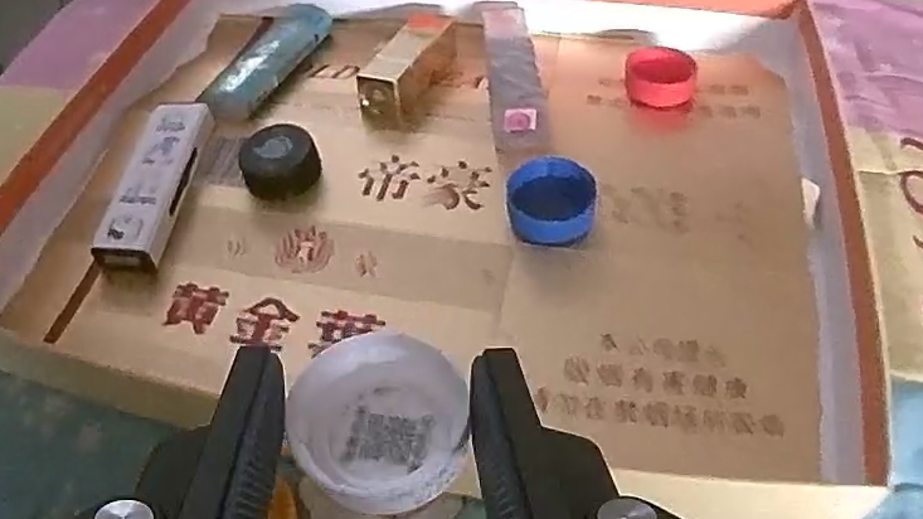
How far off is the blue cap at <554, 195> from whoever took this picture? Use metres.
About 0.262 m from the camera.
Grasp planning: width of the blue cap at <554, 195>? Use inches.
Around 1.2 in across.
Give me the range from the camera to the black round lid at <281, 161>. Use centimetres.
Close to 28.3 cm.
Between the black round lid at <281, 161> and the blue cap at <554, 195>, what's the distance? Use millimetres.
Around 99 mm.
